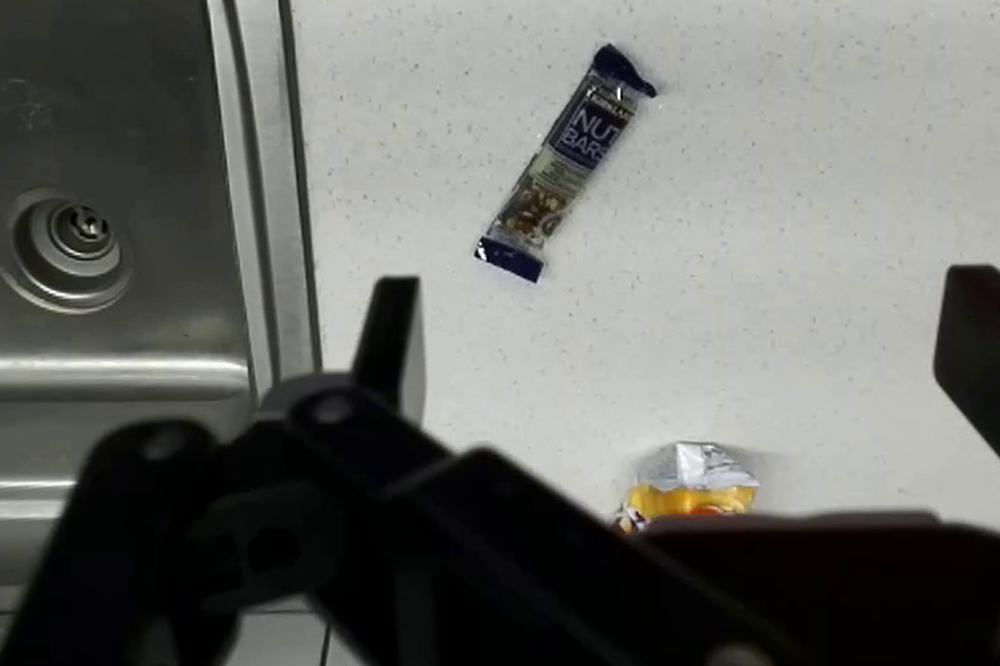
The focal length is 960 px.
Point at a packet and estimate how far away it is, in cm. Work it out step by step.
Location: (567, 164)
Edge pixels: (501, 268), (633, 62)
Apparent size = √((633 − 501)² + (268 − 62)²) = 245 px
Physical size ≈ 16.4 cm
Distance from the camera = focal length × physical size ÷ apparent size = 960 × 16.4 ÷ 245 = 64.3 cm
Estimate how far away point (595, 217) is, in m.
0.64
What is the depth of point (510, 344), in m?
0.68
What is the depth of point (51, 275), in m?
0.82
